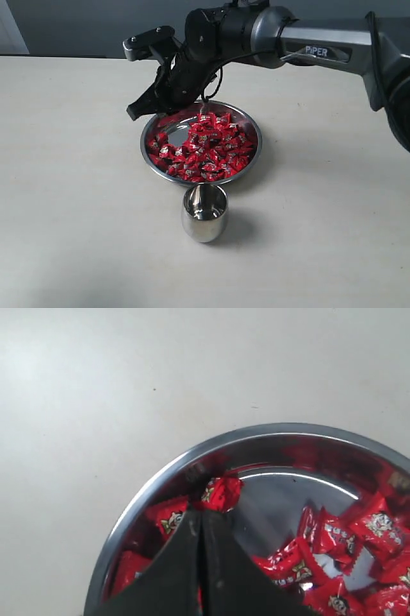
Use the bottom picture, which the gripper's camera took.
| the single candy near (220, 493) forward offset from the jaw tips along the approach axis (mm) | 74 |
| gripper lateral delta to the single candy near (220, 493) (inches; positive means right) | 0.5 |
